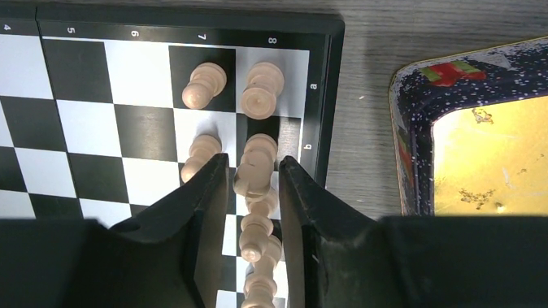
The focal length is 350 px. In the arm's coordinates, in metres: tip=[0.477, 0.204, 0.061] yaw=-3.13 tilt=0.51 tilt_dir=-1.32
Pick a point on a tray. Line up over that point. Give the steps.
Tray: pixel (415, 130)
Going straight down, the gripper lands at: (251, 159)
Gap right in the picture ≈ 0.063 m
Gap up in the picture ≈ 0.018 m
Picture right, in the arm's axes = (cos(yaw), sin(yaw)) = (cos(-3.13), sin(-3.13)) = (-1.000, -0.012)
Picture up, in the arm's axes = (-sin(yaw), cos(yaw)) = (0.012, -1.000)
Move = gap right · picture right + gap up · picture up = 0.063 · (-1.000, -0.012) + 0.018 · (0.012, -1.000) = (-0.063, -0.019) m
New position = tip + move = (0.477, 0.204) + (-0.063, -0.019) = (0.414, 0.185) m
Length of the move = √((-0.063)² + (-0.019)²) = 0.066 m
Lined up before the move (within 0.02 m)? 0.066 ≥ 0.02, so no
